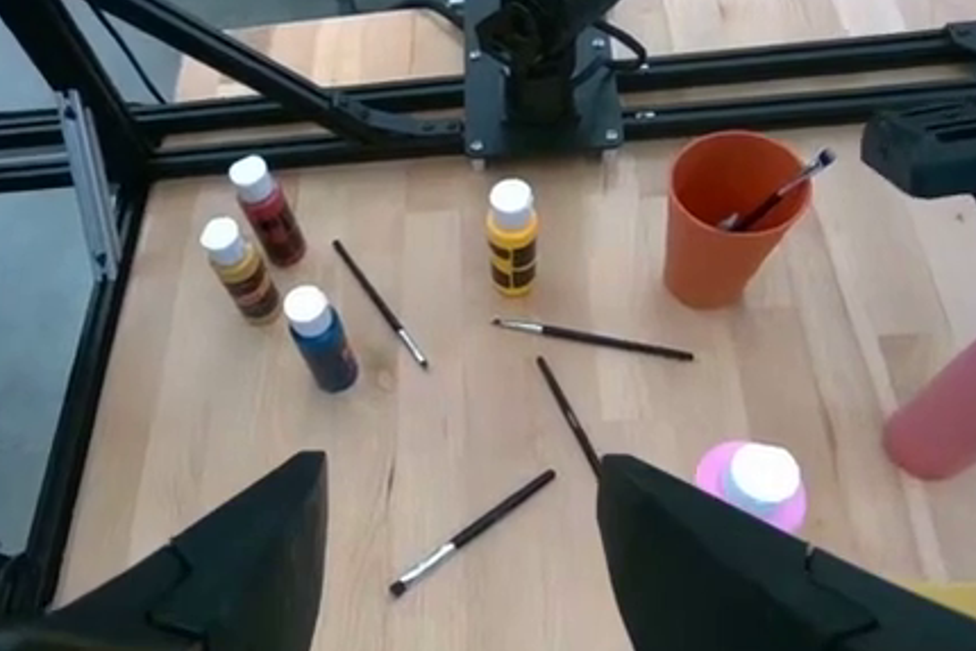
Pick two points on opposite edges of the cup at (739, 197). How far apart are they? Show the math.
True span ≈ 11.3 cm
Edge pixels: (732, 303), (744, 133)
Apparent span = √((744 - 732)² + (303 - 133)²) = 170 px
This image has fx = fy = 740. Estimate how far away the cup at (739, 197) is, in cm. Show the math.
Distance = focal length × true span / apparent span = 740 × 11.3 / 170 = 49.2 cm
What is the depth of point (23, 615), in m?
0.49
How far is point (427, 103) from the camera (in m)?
0.65
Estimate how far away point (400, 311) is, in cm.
56.7
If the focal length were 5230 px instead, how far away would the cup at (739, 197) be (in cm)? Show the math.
Distance = focal length × true span / apparent span = 5230 × 11.3 / 170 = 347.6 cm
